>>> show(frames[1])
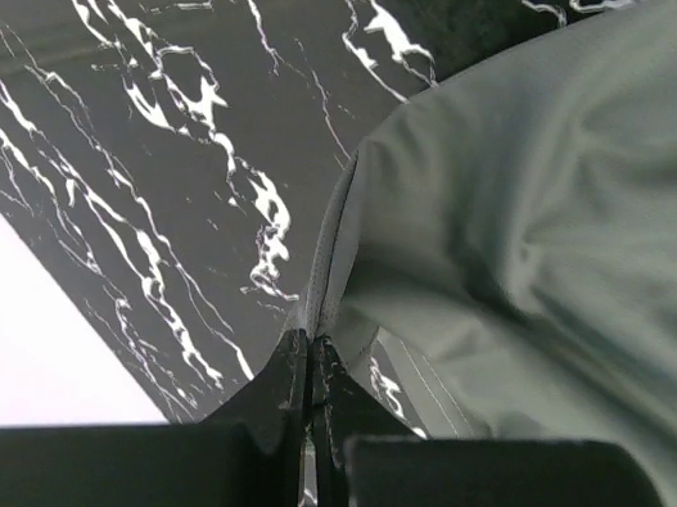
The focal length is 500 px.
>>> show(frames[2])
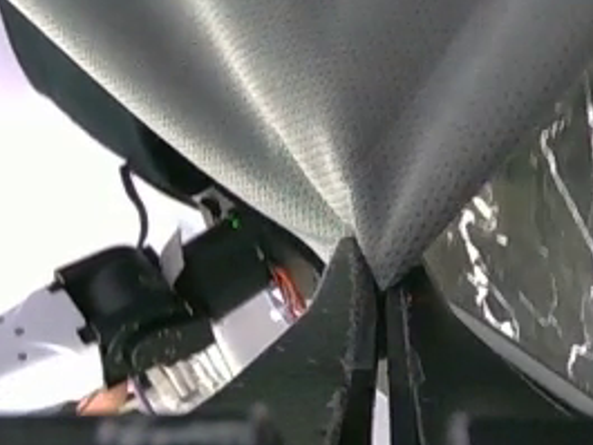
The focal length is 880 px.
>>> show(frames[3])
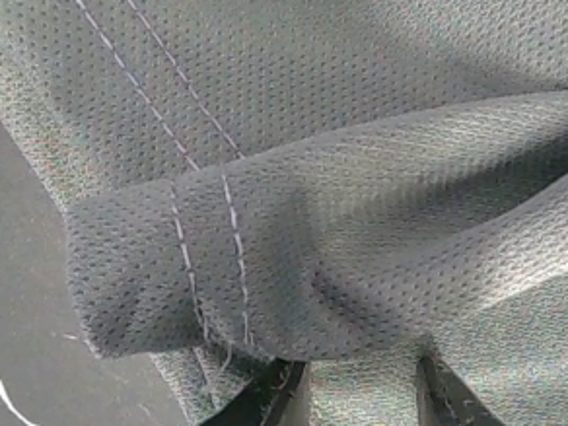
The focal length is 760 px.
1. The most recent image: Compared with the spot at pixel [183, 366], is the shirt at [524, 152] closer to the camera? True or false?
true
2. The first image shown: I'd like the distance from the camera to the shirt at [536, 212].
approximately 17.6 centimeters
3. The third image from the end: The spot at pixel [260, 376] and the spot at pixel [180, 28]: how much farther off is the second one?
approximately 10.0 centimeters
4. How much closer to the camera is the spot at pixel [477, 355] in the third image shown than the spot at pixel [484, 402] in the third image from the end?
7.9 centimeters
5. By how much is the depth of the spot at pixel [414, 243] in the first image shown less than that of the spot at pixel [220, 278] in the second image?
43.7 centimeters
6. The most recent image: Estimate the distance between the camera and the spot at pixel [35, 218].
approximately 14.0 centimeters
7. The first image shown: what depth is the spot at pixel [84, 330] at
approximately 40.0 centimeters
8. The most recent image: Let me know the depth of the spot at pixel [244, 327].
approximately 13.6 centimeters
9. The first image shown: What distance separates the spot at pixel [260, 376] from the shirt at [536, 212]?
approximately 11.9 centimeters
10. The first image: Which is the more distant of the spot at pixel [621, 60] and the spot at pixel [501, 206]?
the spot at pixel [501, 206]
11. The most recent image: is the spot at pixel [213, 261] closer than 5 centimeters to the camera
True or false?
false
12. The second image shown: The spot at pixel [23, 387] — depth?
approximately 58.1 centimeters
